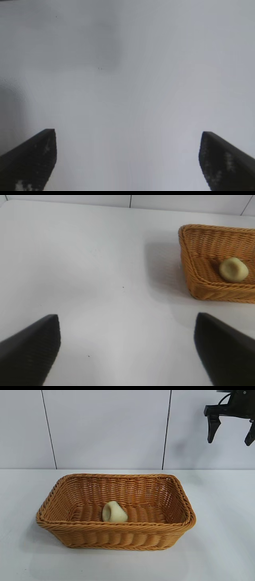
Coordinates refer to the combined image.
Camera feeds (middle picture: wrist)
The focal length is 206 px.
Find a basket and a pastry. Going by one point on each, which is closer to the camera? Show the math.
Basket: at (187, 270), depth ~ 42.8 cm
Pastry: at (233, 269), depth ~ 47.5 cm
Compare the depths: 42.8 < 47.5
Closer to the camera: basket
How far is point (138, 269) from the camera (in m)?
0.51
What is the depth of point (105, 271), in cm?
49.1
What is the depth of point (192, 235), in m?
0.51
